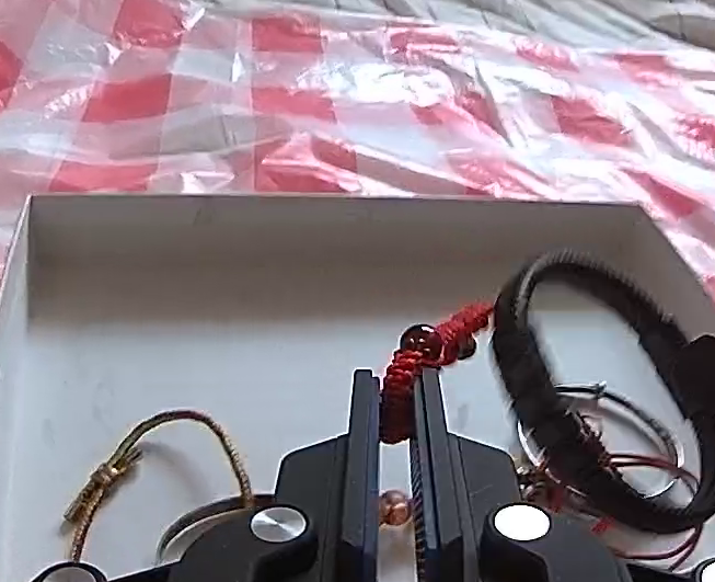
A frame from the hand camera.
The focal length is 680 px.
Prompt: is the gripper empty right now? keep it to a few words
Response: no, it's holding something

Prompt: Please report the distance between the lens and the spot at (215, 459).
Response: Approximately 22.2 cm.

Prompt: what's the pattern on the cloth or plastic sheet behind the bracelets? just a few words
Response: red and white checks

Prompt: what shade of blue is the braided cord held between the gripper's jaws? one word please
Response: red

